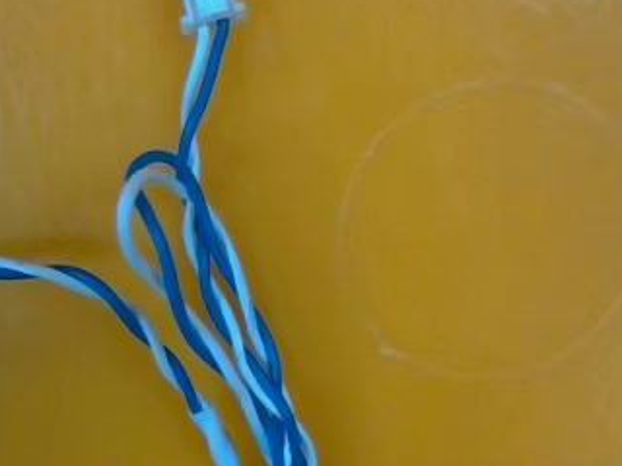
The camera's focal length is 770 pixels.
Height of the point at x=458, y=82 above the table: 0.00 m
